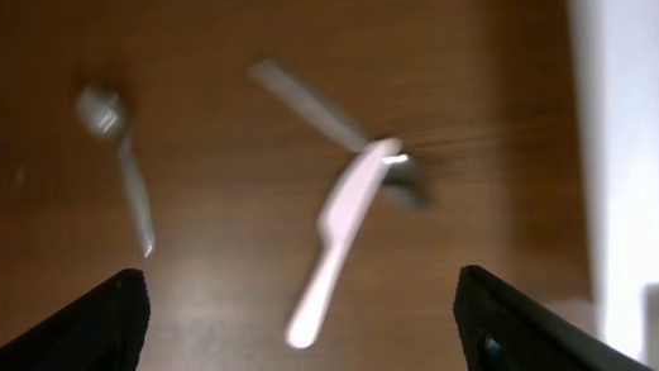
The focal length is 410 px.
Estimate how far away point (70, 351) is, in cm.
6.5
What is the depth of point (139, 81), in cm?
28.0
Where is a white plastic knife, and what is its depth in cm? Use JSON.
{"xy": [349, 199], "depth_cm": 27.7}
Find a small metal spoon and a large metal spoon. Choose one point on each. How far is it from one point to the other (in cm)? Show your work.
Small metal spoon: pixel (99, 104), depth ≈ 28.2 cm
Large metal spoon: pixel (319, 110), depth ≈ 26.4 cm
Difference in the image plane ≈ 15.1 cm
Depth difference = 28.2 - 26.4 = 1.8 cm
Total distance = sqrt(difference in the image plane^2 + depth difference^2) = sqrt(15.1^2 + 1.8^2) = 15.2 cm
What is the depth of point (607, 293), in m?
0.263
